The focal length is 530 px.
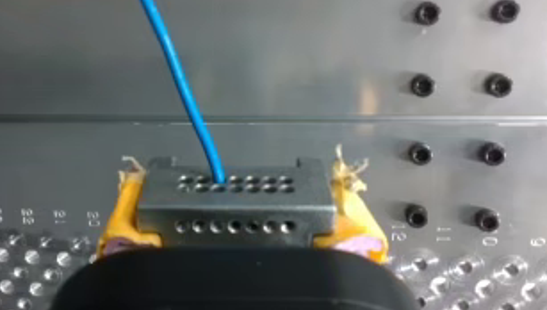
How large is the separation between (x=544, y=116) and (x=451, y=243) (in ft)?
0.224

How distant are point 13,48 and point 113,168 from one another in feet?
0.261

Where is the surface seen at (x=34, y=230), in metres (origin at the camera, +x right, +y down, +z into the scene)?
(-0.134, 0.043, 0.294)

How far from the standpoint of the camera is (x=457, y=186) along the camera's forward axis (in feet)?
0.822

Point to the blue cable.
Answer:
(170, 48)

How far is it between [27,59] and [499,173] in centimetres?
23.5

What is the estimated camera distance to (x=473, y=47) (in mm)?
236

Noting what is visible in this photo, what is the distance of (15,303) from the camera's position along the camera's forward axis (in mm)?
307

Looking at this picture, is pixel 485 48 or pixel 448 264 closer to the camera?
pixel 485 48

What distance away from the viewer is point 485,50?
0.774 feet

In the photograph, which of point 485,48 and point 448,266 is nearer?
point 485,48

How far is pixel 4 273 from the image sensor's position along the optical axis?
0.304 metres

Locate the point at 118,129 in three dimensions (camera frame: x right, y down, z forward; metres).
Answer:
(-0.080, -0.013, 0.271)

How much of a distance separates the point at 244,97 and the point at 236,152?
2.8 cm

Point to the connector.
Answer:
(232, 196)

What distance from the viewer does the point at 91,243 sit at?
11.41 inches

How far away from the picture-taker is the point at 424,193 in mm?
254

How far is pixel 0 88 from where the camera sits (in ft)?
0.910
